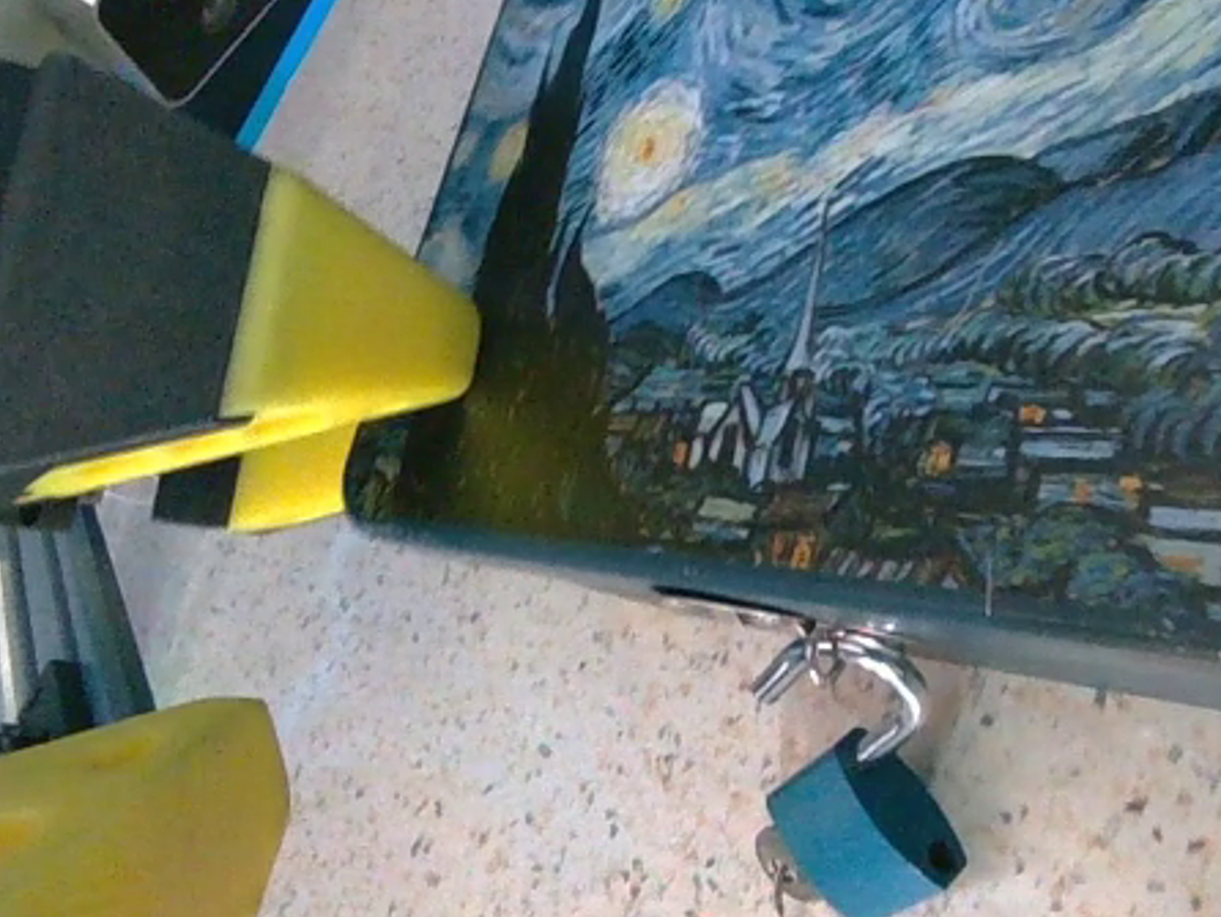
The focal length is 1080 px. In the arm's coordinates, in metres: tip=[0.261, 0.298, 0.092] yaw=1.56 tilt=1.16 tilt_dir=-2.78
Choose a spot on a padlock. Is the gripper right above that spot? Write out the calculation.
Padlock: at (863, 841)
Spot straight below the gripper: (1146, 845)
Error right in the picture ≈ -0.034 m
Error up in the picture ≈ 0.002 m
Picture right, in the arm's axes = (cos(yaw), sin(yaw)) = (cos(1.56), sin(1.56)) = (0.011, 1.000)
Picture up, in the arm's axes = (-sin(yaw), cos(yaw)) = (-1.000, 0.011)
Move = error right * picture right + error up * picture up = -0.034 * (0.011, 1.000) + 0.002 * (-1.000, 0.011) = (-0.002, -0.034) m
Target = tip + move = (0.261, 0.298) + (-0.002, -0.034) = (0.259, 0.264) m
Distance to move = sqrt((-0.002)^2 + (-0.034)^2) = 0.034 m
Lined up (within 0.02 m)? 0.034 >= 0.02, so no
